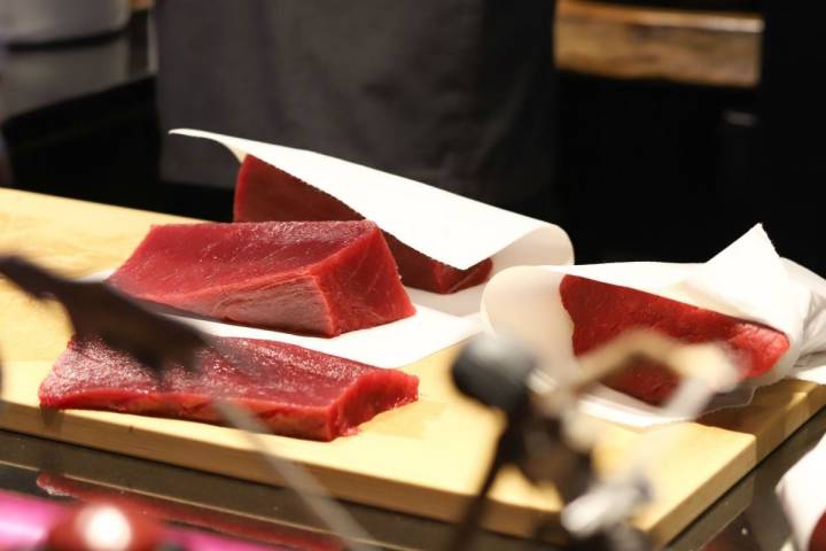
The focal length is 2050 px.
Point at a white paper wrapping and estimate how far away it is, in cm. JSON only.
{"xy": [418, 230], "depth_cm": 129.8}
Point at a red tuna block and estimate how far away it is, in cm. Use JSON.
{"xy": [249, 386], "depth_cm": 111.5}
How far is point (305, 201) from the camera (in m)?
1.382
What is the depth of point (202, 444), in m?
1.081
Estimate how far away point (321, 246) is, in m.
1.274
